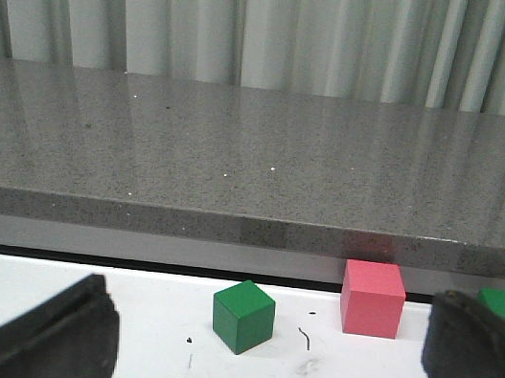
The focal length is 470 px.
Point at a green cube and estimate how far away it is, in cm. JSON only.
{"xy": [243, 310], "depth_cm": 47.5}
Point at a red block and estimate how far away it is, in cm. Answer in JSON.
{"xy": [373, 296], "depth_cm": 50.4}
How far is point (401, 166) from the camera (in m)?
0.75
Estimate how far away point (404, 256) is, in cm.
56.2
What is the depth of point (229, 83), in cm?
116.9
